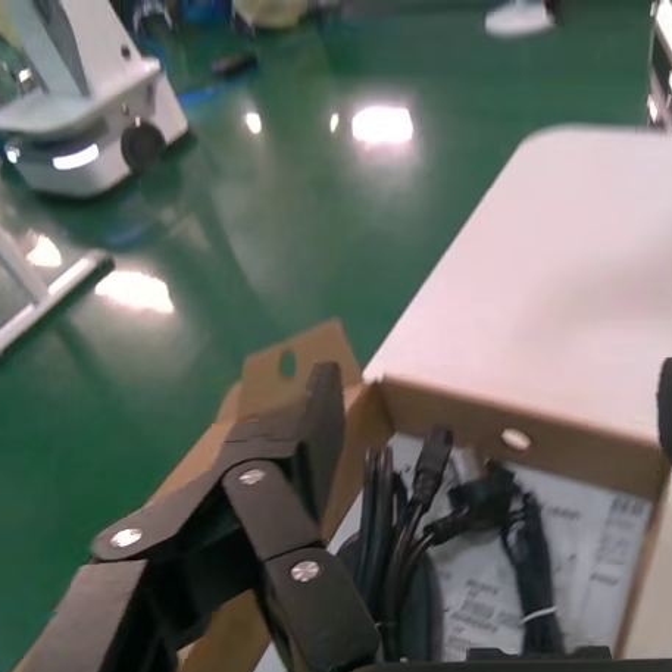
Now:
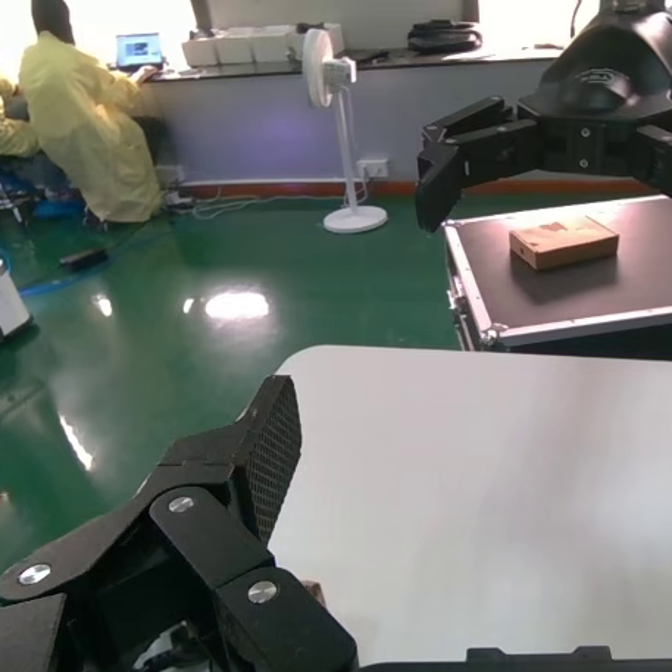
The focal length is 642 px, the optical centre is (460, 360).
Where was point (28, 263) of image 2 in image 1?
[181, 72]
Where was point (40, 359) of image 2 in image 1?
[200, 170]
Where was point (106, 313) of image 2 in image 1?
[259, 125]
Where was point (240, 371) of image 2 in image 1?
[401, 187]
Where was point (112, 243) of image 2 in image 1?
[261, 49]
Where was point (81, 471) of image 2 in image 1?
[247, 284]
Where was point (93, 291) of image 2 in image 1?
[245, 101]
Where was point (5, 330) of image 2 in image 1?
[166, 138]
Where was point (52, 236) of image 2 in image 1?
[202, 43]
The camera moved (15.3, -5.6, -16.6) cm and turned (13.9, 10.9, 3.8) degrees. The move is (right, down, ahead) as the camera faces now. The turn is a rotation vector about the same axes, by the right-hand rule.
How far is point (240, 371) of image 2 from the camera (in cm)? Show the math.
Match in image 1: (401, 187)
Lens distortion: small
With the camera's turn undone = (401, 187) rotated by (-13.9, -10.9, -3.8) degrees = (271, 352)
Parallax in x = 271 - 240 = 31 px
Pixels from centre = 271 - 460 = -189 px
Depth = (focal length · move right - pixels from centre · move ahead) / parallax = (642 · 15.3 - (-189) · (-16.6)) / 31 = (9822.6 - 3137.4) / 31 = 6685.2 / 31 = 215.7 cm
